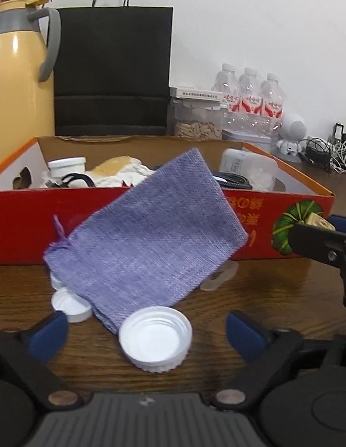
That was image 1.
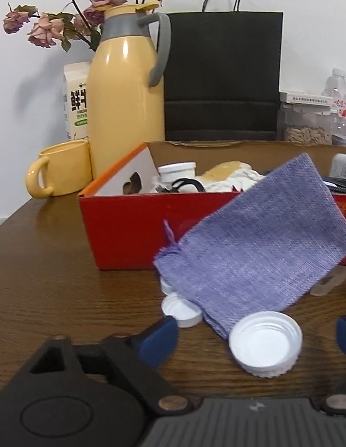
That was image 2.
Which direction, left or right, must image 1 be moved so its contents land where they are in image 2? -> right
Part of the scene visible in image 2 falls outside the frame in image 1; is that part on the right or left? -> left
